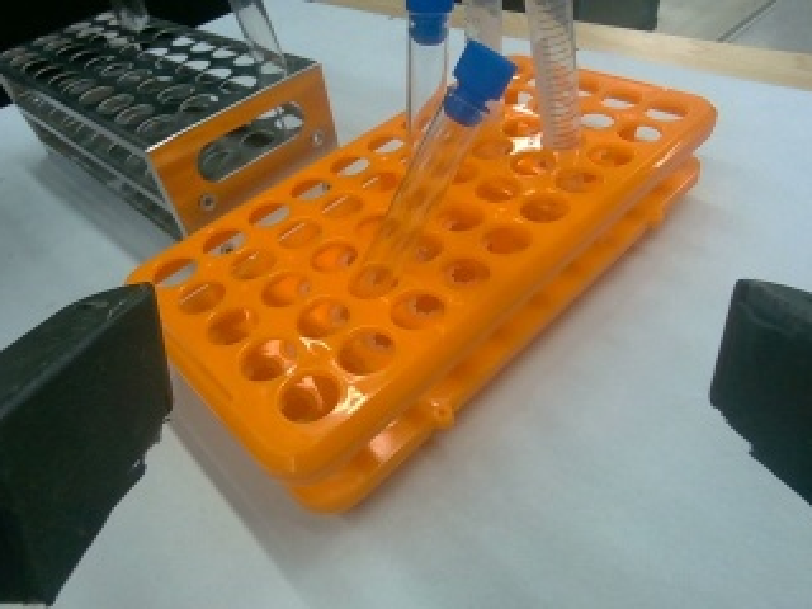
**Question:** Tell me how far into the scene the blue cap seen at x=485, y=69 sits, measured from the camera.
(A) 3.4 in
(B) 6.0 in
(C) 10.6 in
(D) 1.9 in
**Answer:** (B)

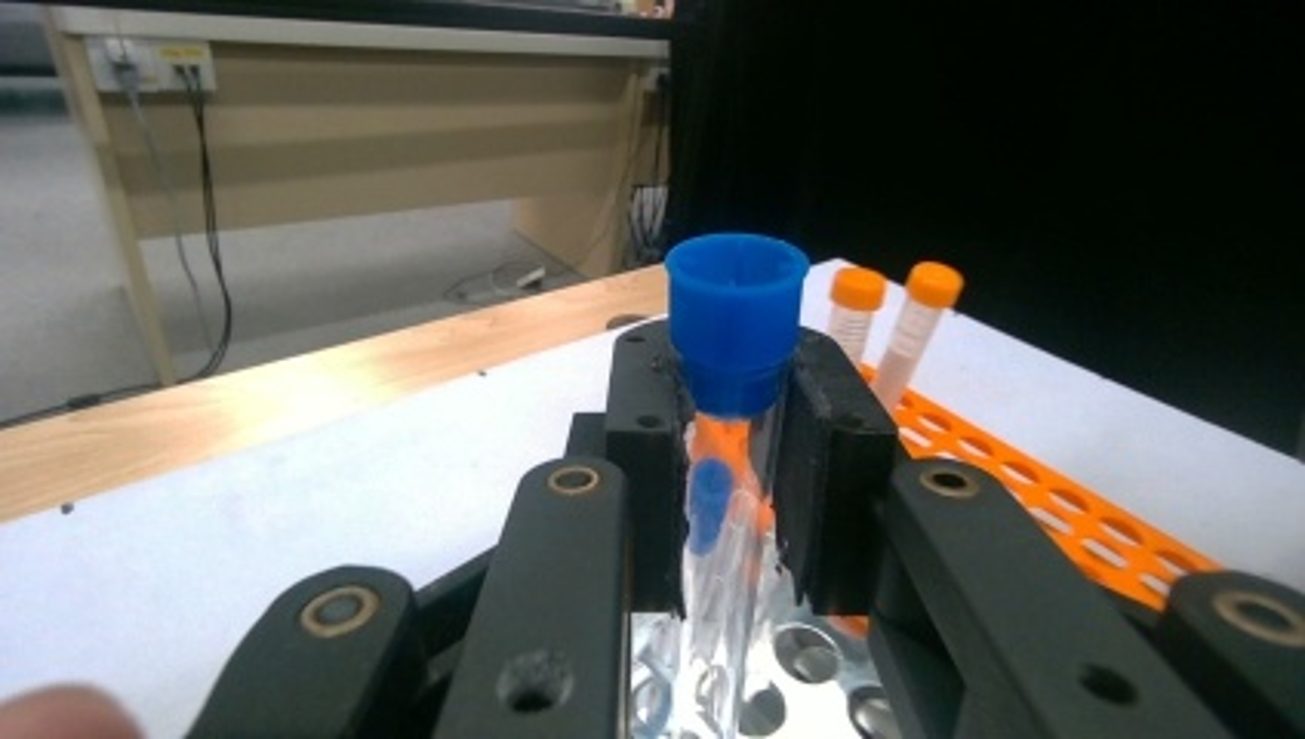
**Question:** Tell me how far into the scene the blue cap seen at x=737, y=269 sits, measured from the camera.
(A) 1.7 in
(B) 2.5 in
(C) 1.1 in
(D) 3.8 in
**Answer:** (D)

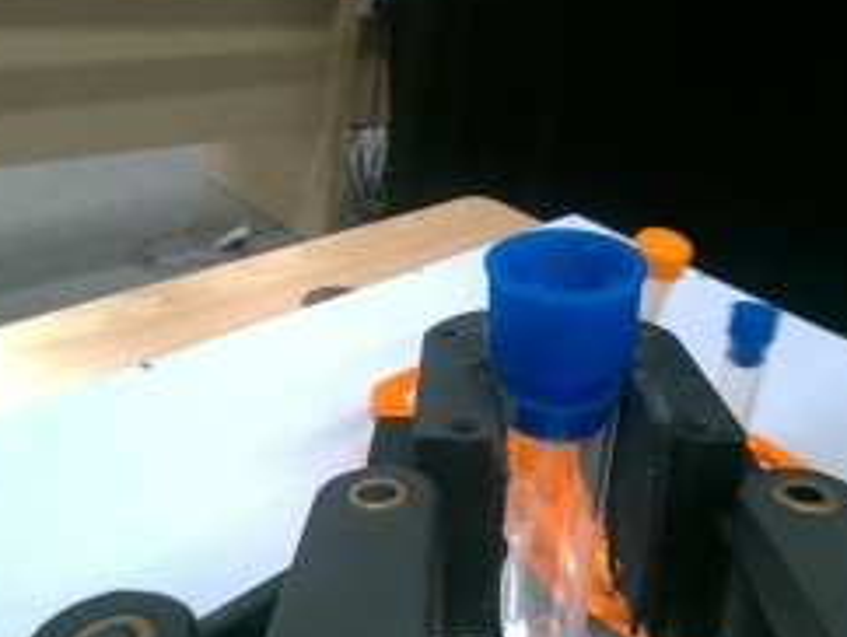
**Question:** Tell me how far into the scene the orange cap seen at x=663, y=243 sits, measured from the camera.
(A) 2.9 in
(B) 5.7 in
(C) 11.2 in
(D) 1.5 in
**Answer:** (C)

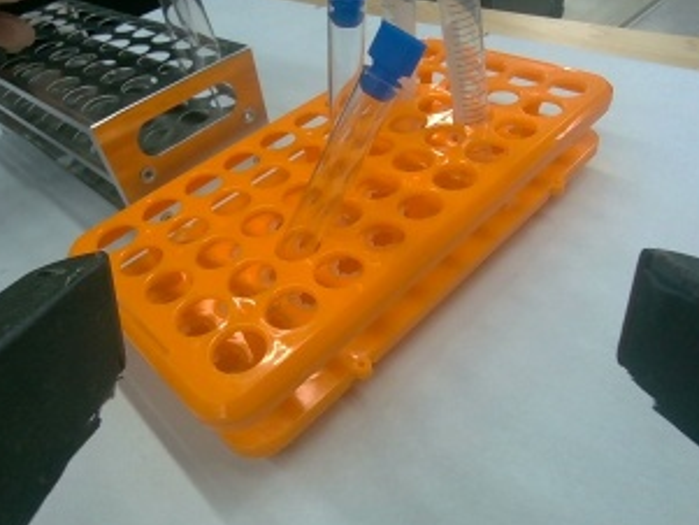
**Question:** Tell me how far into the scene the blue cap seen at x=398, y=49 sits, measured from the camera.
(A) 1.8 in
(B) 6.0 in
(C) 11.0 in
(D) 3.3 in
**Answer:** (B)

